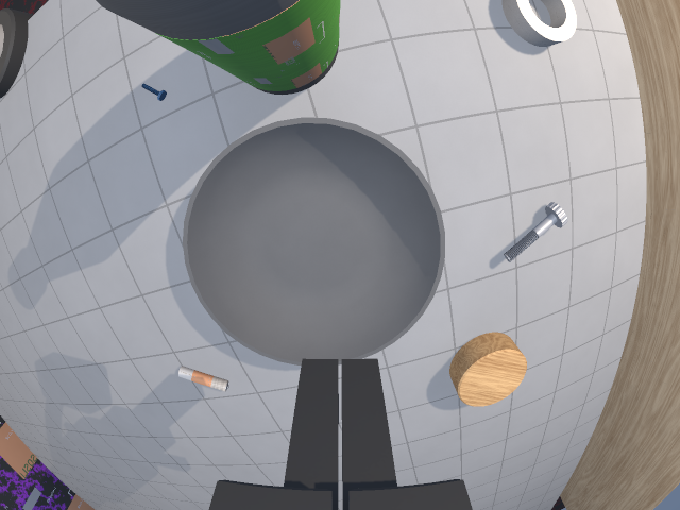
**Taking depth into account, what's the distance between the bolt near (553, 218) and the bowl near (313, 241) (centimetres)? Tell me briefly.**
Roughly 17 cm.

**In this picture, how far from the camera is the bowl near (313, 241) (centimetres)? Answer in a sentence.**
I'd estimate 20 cm.

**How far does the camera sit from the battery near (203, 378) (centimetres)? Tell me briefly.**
Roughly 24 cm.

